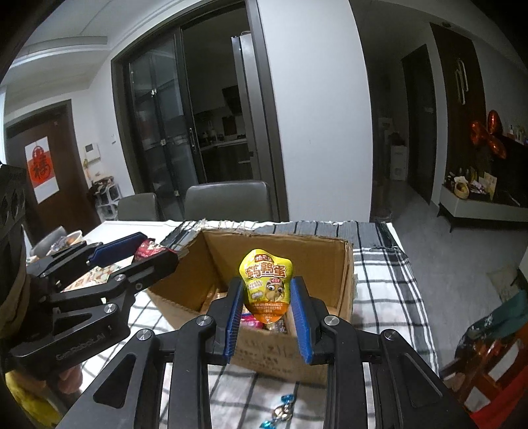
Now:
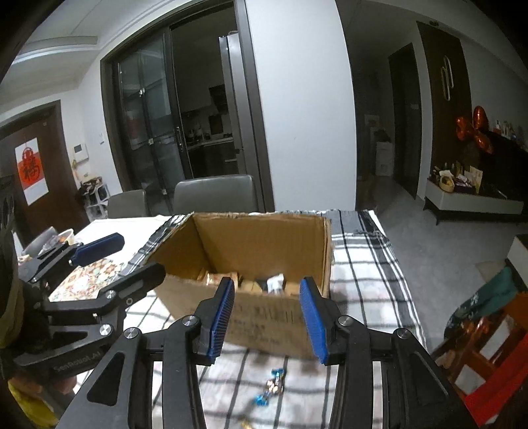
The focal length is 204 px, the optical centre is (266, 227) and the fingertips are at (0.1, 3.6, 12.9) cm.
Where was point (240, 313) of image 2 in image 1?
[251, 346]
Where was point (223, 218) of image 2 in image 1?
[235, 235]
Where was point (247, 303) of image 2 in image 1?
[260, 340]
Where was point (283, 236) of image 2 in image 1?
[301, 257]
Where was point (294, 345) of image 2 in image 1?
[307, 375]
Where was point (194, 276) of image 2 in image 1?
[204, 293]
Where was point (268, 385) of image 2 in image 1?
[277, 412]
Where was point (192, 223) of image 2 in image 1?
[203, 240]
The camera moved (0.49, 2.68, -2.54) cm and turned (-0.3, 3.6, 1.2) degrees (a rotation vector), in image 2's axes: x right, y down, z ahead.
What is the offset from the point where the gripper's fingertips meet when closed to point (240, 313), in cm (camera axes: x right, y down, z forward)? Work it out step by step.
Match in image 1: (251, 346)
Lens distortion: too large to triangulate
Depth by eye ~ 20.1 cm
Right of the camera ~ -2.8 cm
Down from the camera ~ 9.1 cm
Offset = (right, down, depth) - fingertips = (-2.8, 9.1, 20.1) - (0.1, 3.6, 12.9) = (-2.9, 5.5, 7.2) cm
Between the fingers? no
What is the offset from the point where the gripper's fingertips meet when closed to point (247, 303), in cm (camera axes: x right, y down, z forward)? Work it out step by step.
Match in image 1: (260, 340)
Lens distortion: too large to triangulate
Depth by eye ~ 18.6 cm
Right of the camera ~ -1.8 cm
Down from the camera ~ 7.4 cm
Offset = (right, down, depth) - fingertips = (-1.8, 7.4, 18.6) - (0.1, 3.6, 12.9) = (-1.9, 3.8, 5.7) cm
Between the fingers? no
